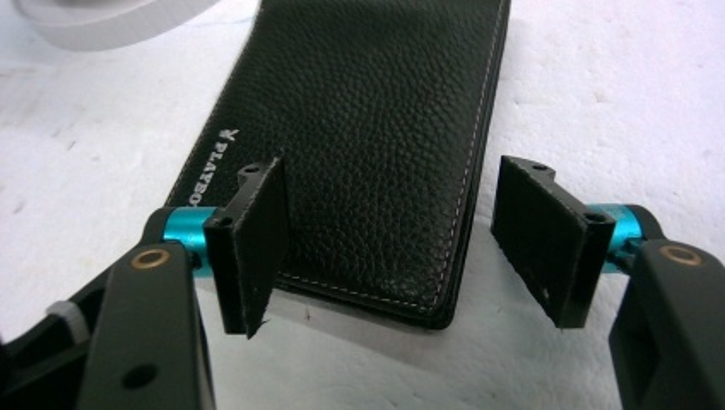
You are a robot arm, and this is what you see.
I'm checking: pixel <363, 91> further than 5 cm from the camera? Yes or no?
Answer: Yes
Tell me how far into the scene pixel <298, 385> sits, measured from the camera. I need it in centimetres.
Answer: 9.7 cm, roughly.
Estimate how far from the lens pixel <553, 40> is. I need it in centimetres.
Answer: That's 12.9 cm.
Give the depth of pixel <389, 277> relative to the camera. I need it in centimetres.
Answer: Somewhere near 9.4 cm.
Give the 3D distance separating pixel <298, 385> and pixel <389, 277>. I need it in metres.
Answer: It's about 0.038 m.
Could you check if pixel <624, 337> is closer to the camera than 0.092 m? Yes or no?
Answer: Yes
